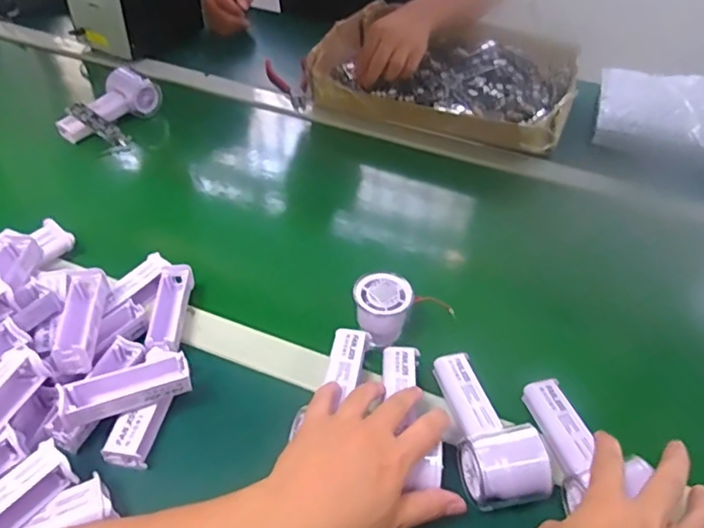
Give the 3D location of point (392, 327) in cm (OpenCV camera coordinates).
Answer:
(3.9, 6.1, 56.1)

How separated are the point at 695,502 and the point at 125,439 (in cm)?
42.5

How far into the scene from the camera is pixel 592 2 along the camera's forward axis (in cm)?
182.5

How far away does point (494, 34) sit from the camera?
968 mm

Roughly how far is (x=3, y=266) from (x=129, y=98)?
369mm

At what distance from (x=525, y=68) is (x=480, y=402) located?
2.101 ft

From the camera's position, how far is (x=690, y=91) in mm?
887

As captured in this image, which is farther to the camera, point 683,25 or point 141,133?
point 683,25

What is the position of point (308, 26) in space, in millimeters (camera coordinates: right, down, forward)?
(-91, -493, 1212)

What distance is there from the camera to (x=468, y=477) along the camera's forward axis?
1.507 ft

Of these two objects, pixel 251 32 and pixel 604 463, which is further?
pixel 251 32

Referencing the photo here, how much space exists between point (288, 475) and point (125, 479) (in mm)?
170

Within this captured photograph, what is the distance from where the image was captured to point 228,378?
547 millimetres

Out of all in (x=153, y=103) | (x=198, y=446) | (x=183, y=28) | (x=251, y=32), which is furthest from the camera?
(x=251, y=32)

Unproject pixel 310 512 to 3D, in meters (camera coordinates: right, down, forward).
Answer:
(-0.026, 0.157, 0.369)

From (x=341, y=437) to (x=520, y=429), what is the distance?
0.517ft

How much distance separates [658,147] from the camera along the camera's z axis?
0.826 m

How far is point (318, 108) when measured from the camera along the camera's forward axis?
2.976 feet

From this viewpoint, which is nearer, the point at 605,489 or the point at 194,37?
the point at 605,489

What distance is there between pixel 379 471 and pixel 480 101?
2.154 ft

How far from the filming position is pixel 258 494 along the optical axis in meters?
0.376

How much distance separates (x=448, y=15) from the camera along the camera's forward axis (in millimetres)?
963

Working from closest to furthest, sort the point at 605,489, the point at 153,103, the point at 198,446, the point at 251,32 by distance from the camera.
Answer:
the point at 605,489, the point at 198,446, the point at 153,103, the point at 251,32
